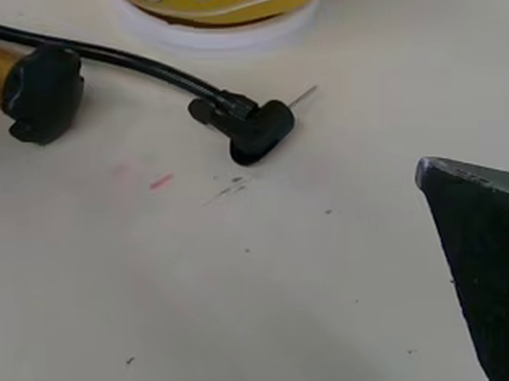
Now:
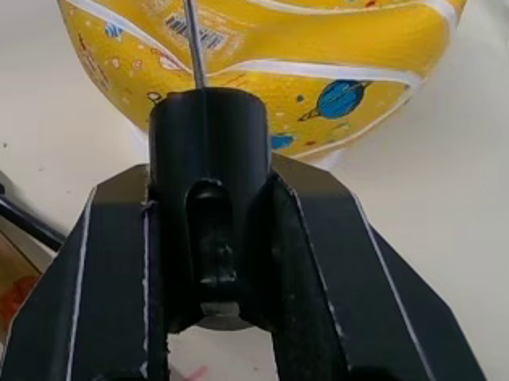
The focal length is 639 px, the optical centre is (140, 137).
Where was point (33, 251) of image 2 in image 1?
hidden
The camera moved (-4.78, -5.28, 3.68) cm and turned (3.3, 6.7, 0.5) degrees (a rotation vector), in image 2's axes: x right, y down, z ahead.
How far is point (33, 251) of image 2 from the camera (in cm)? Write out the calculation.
Match in image 1: hidden, so can't triangulate
Depth by eye ≈ 26.6 cm
